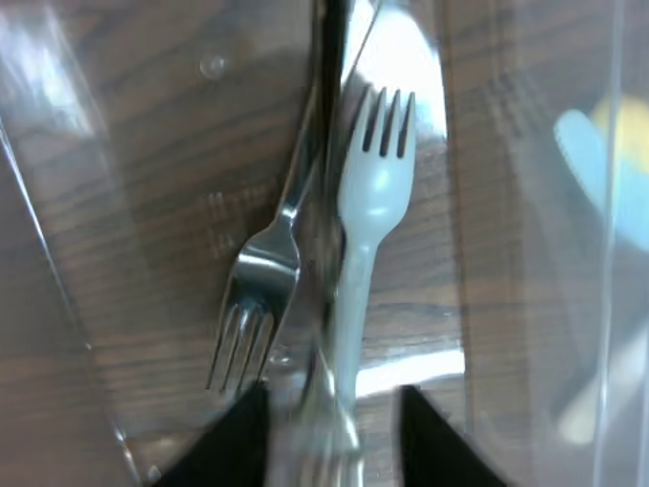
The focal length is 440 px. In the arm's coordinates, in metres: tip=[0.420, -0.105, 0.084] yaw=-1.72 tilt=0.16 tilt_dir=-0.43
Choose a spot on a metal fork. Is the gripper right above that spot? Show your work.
Metal fork: pixel (256, 291)
Going straight down, the gripper lands at: (324, 270)
Error right in the picture: about -0.026 m
Error up in the picture: about -0.007 m
Picture right, in the arm's axes = (cos(yaw), sin(yaw)) = (cos(-1.72), sin(-1.72)) = (-0.149, -0.989)
Picture up, in the arm's axes = (-sin(yaw), cos(yaw)) = (0.989, -0.149)
Move = error right * picture right + error up * picture up = -0.026 * (-0.149, -0.989) + (-0.007) * (0.989, -0.149) = (-0.003, 0.027) m
Target = tip + move = (0.420, -0.105) + (-0.003, 0.027) = (0.417, -0.078) m
Length of the move = sqrt((-0.003)^2 + 0.027^2) = 0.027 m
Lined up (within 0.02 m)? 0.027 >= 0.02, so no
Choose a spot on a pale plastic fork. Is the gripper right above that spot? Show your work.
Pale plastic fork: pixel (375, 190)
Going straight down, the gripper lands at: (324, 270)
Error right in the picture: about 0.017 m
Error up in the picture: about 0.034 m
Picture right, in the arm's axes = (cos(yaw), sin(yaw)) = (cos(-1.72), sin(-1.72)) = (-0.149, -0.989)
Picture up, in the arm's axes = (-sin(yaw), cos(yaw)) = (0.989, -0.149)
Move = error right * picture right + error up * picture up = 0.017 * (-0.149, -0.989) + 0.034 * (0.989, -0.149) = (0.031, -0.022) m
Target = tip + move = (0.420, -0.105) + (0.031, -0.022) = (0.451, -0.127) m
Length of the move = sqrt(0.031^2 + (-0.022)^2) = 0.038 m
Lined up (within 0.02 m)? 0.038 >= 0.02, so no
